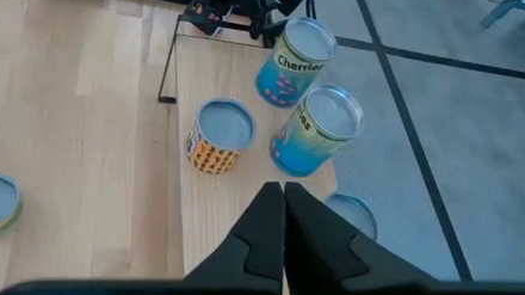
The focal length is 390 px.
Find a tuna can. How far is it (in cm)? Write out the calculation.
Pixel: (222, 135)
Opposite edges: (206, 173), (235, 101)
Apparent span = √((235 − 206)² + (173 − 101)²) = 78 px
Physical span ≈ 8.5 cm
Depth = focal length × physical span ÷ apparent span = 390 × 8.5 ÷ 78 = 42.5 cm
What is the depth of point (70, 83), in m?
0.60
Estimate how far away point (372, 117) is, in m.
2.04
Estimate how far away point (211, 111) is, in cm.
41.1
